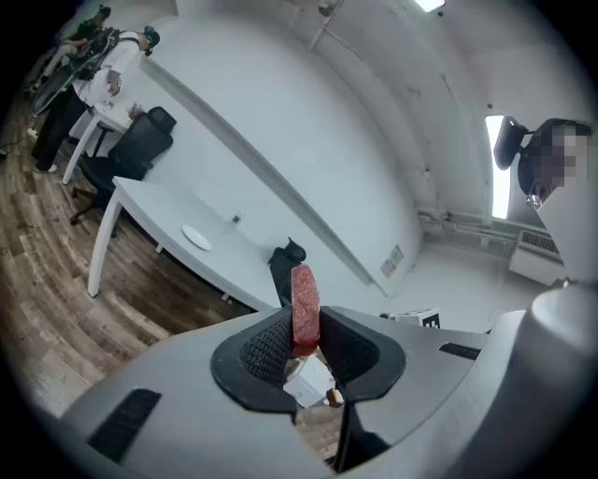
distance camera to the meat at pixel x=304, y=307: 10 cm
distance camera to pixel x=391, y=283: 240 cm
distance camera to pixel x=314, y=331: 10 cm
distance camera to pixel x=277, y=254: 123 cm
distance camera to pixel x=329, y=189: 153 cm
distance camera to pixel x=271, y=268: 116 cm
